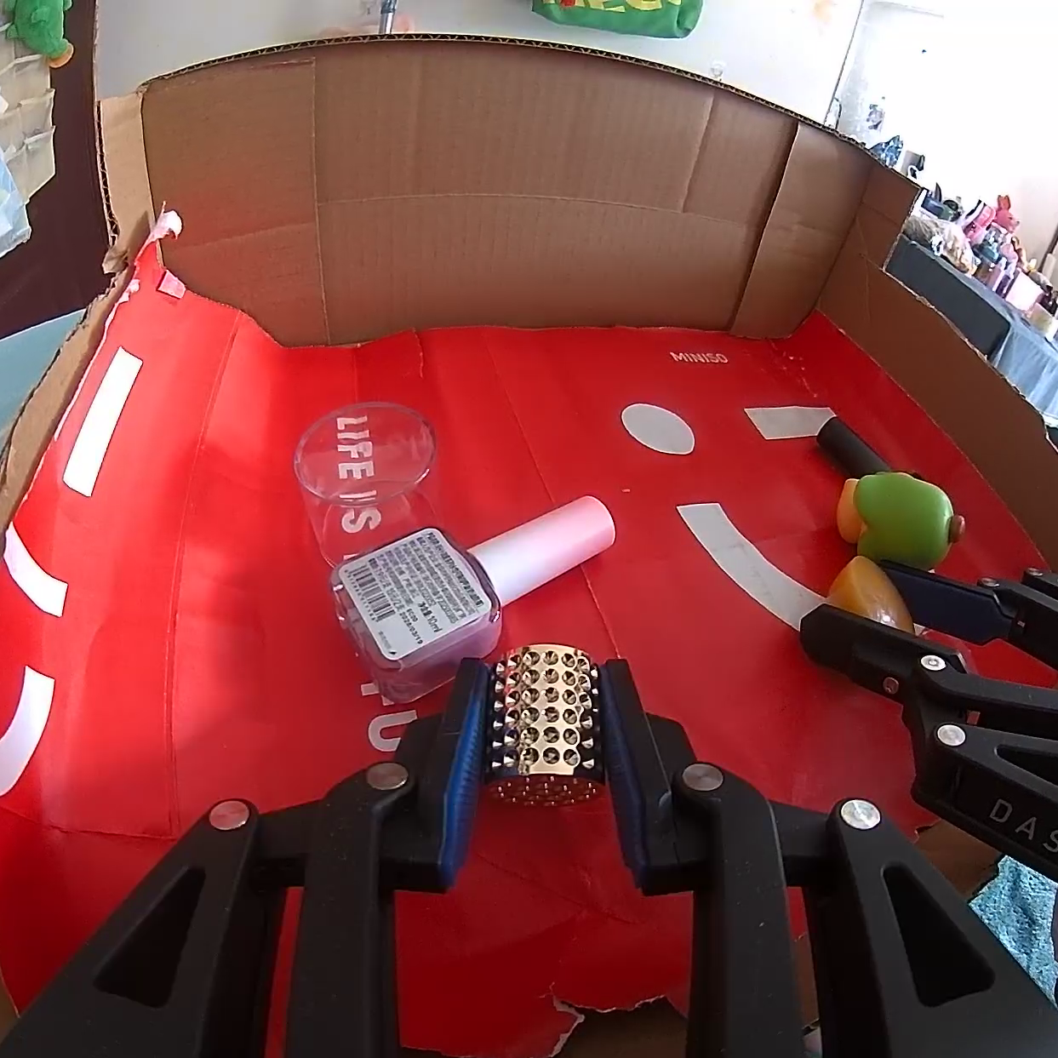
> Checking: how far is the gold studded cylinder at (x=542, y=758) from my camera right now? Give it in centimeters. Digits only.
9.7
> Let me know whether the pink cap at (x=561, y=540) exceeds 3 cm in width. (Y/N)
N
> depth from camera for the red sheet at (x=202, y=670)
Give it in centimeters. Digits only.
10.5
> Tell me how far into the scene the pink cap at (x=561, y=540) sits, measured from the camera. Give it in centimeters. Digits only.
14.0
